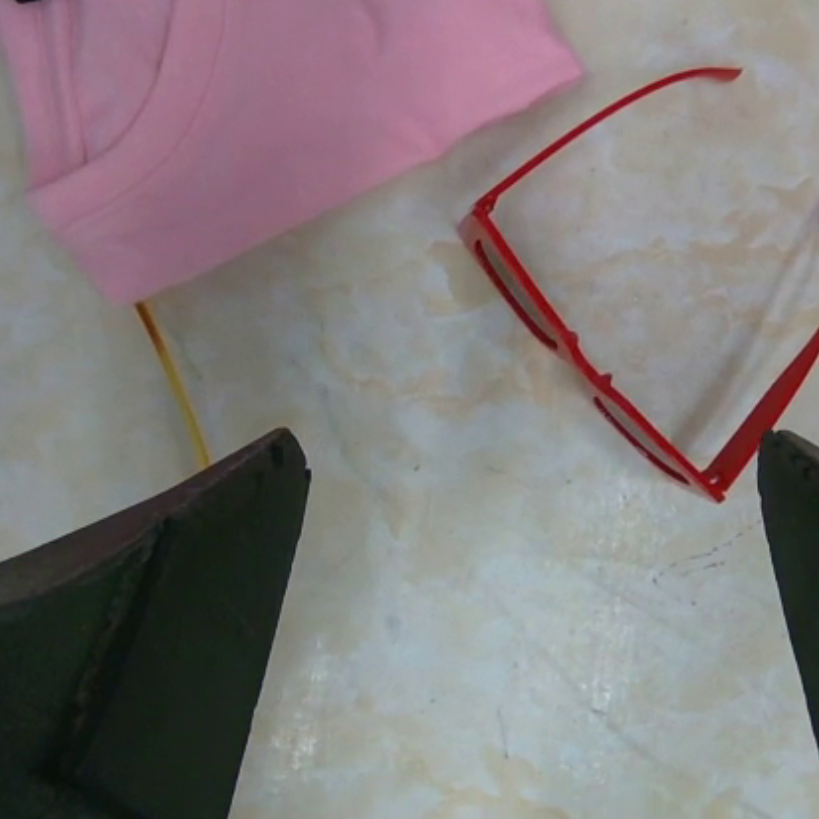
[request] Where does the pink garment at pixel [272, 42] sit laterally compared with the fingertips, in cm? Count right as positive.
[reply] -9.2
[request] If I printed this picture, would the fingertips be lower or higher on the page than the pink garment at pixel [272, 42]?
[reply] lower
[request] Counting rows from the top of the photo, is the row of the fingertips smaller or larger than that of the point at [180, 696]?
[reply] smaller
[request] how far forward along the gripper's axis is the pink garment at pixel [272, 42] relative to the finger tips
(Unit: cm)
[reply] 17.4
